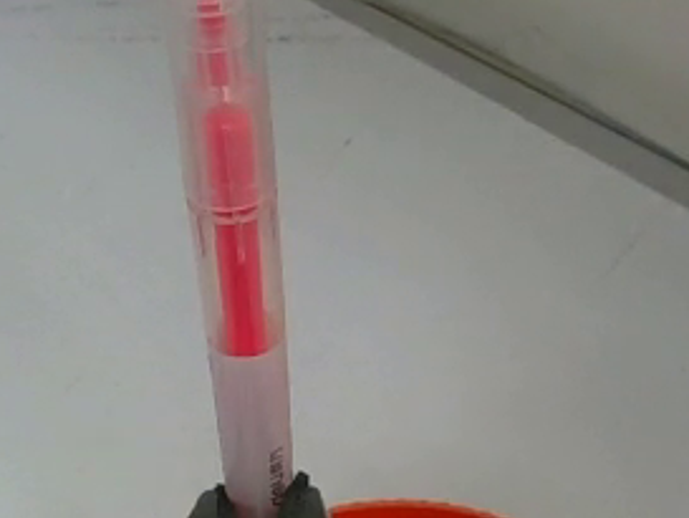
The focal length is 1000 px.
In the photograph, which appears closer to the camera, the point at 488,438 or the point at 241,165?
the point at 241,165

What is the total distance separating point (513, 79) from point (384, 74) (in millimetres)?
64

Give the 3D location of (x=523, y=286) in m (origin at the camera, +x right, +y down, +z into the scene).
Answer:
(0.074, 0.012, 0.419)

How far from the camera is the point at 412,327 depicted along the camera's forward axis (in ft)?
1.37

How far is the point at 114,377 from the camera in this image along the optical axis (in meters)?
0.43

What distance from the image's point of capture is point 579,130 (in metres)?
0.48

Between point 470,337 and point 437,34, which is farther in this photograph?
point 437,34

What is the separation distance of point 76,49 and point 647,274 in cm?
35.8

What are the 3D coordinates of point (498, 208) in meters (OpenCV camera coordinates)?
(0.068, -0.021, 0.450)

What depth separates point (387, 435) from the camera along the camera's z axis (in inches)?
15.14

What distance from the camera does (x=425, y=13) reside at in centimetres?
55.5

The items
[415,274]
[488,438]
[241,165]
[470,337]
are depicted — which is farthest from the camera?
[415,274]

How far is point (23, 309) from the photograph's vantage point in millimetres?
467

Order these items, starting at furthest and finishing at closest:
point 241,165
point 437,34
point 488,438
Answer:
point 437,34 > point 488,438 > point 241,165

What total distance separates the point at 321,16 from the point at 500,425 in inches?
11.03

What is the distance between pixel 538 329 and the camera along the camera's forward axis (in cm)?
40.4

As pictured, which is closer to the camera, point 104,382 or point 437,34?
point 104,382

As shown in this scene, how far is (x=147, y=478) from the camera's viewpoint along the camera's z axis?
1.285 feet

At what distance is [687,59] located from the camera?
420 mm

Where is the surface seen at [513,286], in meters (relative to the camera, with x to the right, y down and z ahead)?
(0.070, 0.012, 0.420)

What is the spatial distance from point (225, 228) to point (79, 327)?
1.190 feet

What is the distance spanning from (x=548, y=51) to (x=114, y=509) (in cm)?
29.1

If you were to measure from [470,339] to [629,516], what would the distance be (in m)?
0.10
